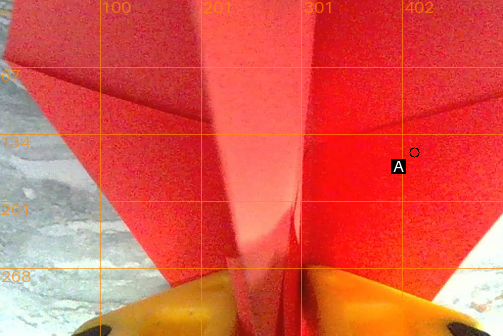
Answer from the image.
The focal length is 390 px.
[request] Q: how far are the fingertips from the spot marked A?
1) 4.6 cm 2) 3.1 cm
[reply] 1) 4.6 cm
